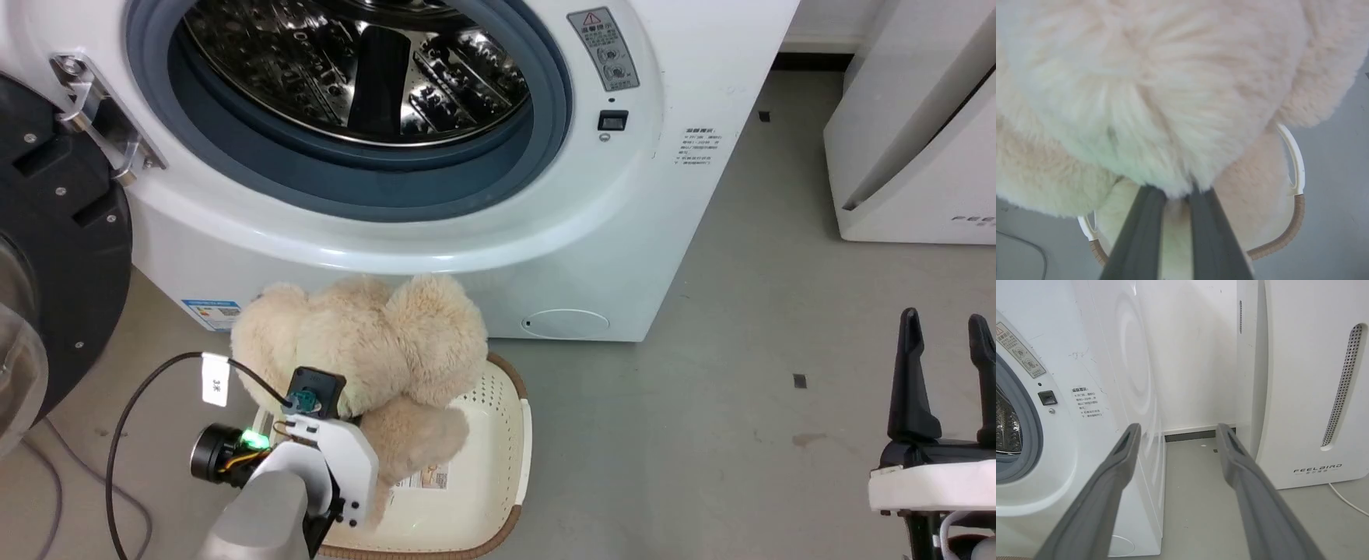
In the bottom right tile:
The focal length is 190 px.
the washing machine at 1082,396 vs the white FEELBIRD appliance at 1315,377 closest	washing machine
greater camera distance (point 1002,349, point 1196,349)	point 1196,349
point 1203,531 depth value (inches)	22.2
distance from the washing machine at 1082,396 to the white FEELBIRD appliance at 1315,377 (inches)	18.2
point 1107,385 observed depth (inches)	10.7
distant one of point 1091,322, point 1114,324	point 1114,324
estimated depth of point 1026,438 (inches)	12.4
